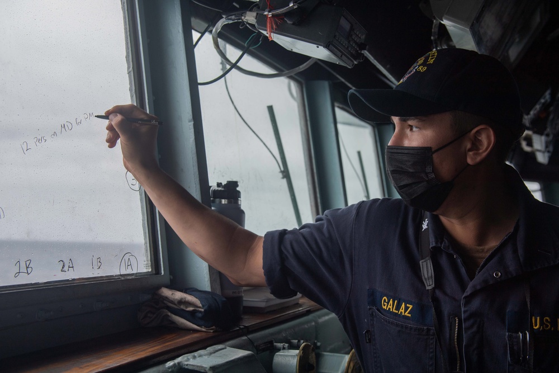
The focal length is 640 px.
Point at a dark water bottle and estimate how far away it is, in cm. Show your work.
Pixel: (236, 215)
Edges: (226, 182), (235, 315)
Size in the image = sqrt((235 - 226)^2 + (315 - 182)^2) = 133 px
Real size: about 27.1 cm
Depth = focal length * real size / size in the image = 640 * 27.1 / 133 = 130.4 cm
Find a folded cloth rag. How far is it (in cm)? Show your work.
Pixel: (187, 310)
Edges: (140, 307), (232, 313)
Size in the image = sqrt((232 - 140)^2 + (313 - 307)^2) = 92 px
Real size: about 16.8 cm
Depth = focal length * real size / size in the image = 640 * 16.8 / 92 = 116.9 cm
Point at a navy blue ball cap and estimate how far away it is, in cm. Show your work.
Pixel: (446, 90)
Edges: (349, 93), (517, 88)
Size in the image = sqrt((517 - 349)^2 + (93 - 88)^2) = 168 px
Real size: about 28.0 cm
Depth = focal length * real size / size in the image = 640 * 28.0 / 168 = 106.7 cm
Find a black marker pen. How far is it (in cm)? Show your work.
Pixel: (136, 120)
Edges: (95, 116), (162, 123)
Size in the image = sqrt((162 - 95)^2 + (123 - 116)^2) = 67 px
Real size: about 11.5 cm
Depth = focal length * real size / size in the image = 640 * 11.5 / 67 = 109.9 cm
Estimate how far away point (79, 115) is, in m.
1.183
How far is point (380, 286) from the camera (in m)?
1.087
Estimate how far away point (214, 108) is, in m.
1.587
